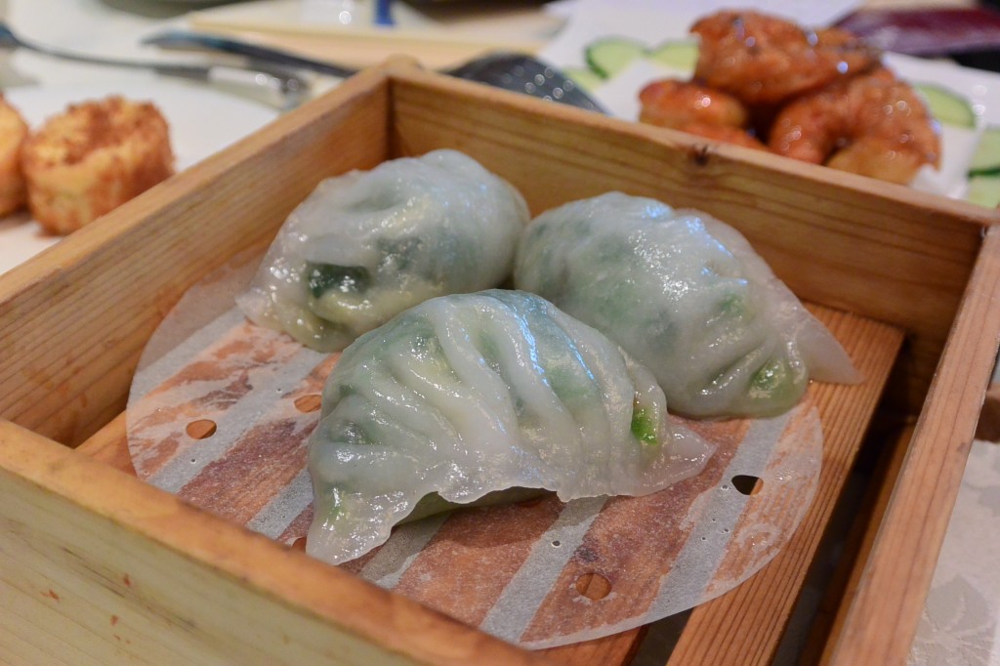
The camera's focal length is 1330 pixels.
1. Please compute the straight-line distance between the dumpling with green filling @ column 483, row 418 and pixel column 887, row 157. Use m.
0.172 meters
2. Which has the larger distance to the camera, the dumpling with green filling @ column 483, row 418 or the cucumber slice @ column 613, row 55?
the cucumber slice
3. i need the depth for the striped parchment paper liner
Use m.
0.252 meters
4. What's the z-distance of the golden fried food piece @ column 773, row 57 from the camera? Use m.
0.394 meters
